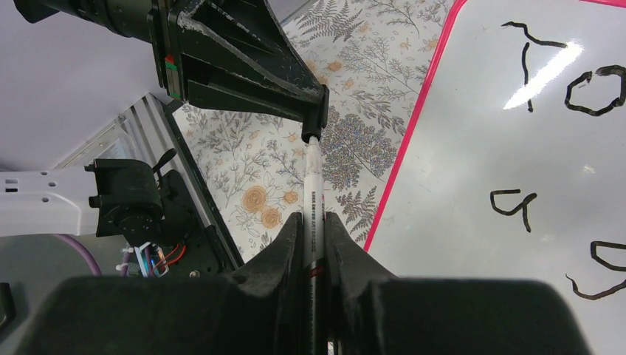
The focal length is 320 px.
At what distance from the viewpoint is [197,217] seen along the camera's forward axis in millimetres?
467

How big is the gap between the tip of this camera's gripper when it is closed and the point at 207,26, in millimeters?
122

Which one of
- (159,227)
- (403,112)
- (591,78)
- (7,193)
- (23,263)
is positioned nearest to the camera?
(591,78)

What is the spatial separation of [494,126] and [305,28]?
43.6 centimetres

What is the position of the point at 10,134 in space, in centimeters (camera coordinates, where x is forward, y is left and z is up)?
(55.6, 53.7, 8.1)

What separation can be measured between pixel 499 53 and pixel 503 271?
156 millimetres

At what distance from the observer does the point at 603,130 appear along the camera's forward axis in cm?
17.6

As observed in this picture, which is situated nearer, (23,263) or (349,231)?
(349,231)

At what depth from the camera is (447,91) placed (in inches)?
8.82

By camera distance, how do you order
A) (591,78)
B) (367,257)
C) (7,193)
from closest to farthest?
1. (367,257)
2. (591,78)
3. (7,193)

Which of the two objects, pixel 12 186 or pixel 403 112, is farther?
pixel 403 112

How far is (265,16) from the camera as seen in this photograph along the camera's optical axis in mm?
198

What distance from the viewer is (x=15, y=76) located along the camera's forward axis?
498 millimetres

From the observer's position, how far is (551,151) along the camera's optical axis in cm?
19.5

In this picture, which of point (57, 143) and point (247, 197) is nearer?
point (247, 197)

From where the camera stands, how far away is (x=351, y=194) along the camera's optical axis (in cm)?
41.2

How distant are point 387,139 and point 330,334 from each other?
14.01 inches

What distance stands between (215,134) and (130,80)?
8.74 inches

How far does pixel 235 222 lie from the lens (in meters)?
0.45

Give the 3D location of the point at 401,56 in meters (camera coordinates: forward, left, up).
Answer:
(0.468, -0.125, 0.183)

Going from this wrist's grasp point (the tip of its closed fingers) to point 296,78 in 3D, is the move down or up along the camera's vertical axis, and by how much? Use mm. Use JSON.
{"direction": "up", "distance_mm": 77}

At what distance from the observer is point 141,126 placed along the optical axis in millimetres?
594

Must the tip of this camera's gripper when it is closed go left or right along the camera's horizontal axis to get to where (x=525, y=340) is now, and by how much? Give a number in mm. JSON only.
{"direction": "right", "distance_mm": 21}

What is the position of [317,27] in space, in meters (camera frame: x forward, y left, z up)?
(0.548, -0.002, 0.264)

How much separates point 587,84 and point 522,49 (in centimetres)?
4.0

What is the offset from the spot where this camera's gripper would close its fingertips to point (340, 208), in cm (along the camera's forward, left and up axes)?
(26.0, -3.2, -1.7)

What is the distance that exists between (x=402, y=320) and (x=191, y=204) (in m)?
0.49
